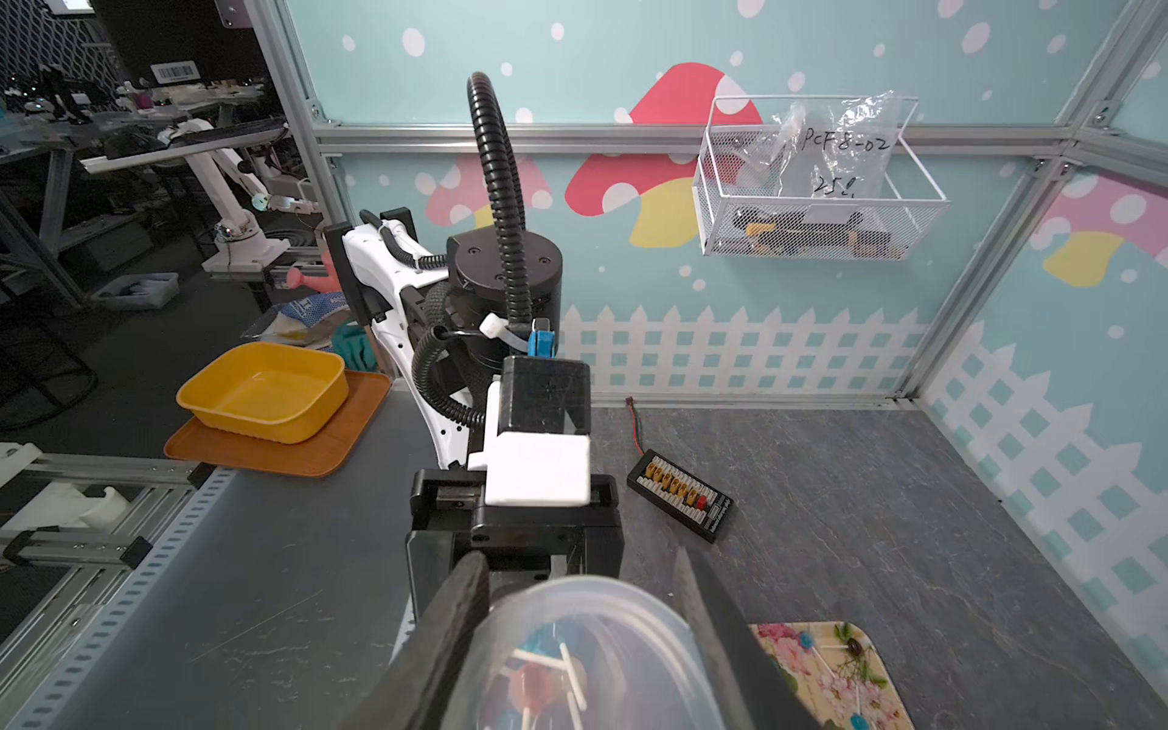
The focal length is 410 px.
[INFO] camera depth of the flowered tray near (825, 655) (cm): 46.4
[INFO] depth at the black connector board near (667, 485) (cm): 61.3
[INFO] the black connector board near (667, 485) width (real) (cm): 6.9
